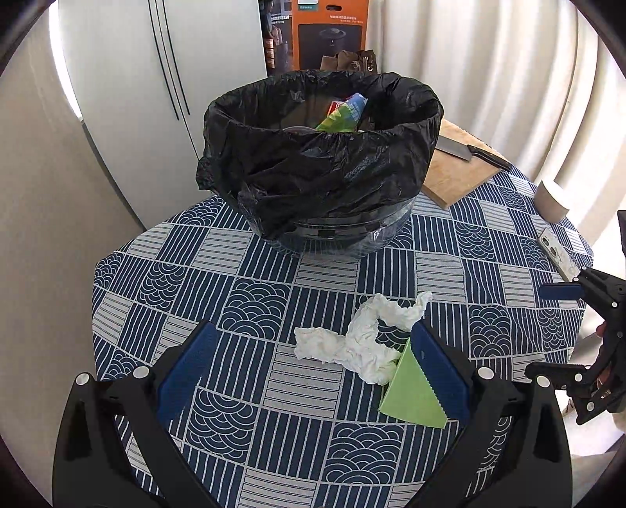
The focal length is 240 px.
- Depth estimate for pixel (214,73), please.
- 885 mm.
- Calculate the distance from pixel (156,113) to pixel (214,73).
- 353 mm.
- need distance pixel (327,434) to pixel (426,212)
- 340 mm.
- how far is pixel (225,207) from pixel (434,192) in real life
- 349 mm.
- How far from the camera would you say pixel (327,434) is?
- 189 mm.
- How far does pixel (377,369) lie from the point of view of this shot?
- 206 mm.
